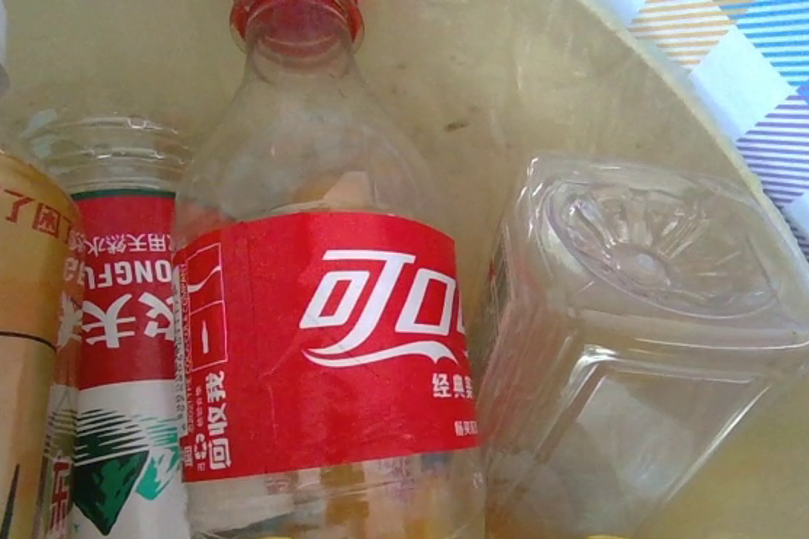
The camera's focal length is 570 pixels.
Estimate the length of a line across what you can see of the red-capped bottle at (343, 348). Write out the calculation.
True size ≈ 5.6 cm
Opposite edges: (179, 357), (466, 342)
Apparent size = sqrt((466 - 179)^2 + (357 - 342)^2) = 287 px
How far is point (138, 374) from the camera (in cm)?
13.1
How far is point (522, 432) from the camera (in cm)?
13.7
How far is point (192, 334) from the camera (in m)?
0.107
